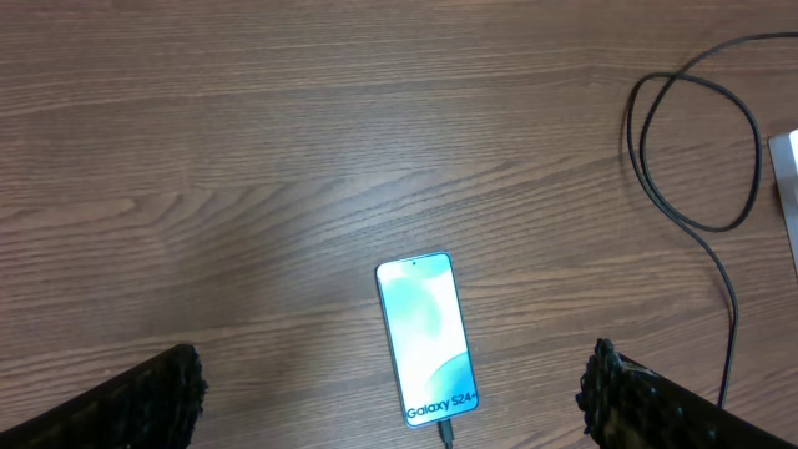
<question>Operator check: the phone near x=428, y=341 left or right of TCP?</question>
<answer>right</answer>
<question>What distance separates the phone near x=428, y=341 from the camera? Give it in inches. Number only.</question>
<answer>15.4</answer>
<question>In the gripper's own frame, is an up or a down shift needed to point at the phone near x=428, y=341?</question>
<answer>down</answer>
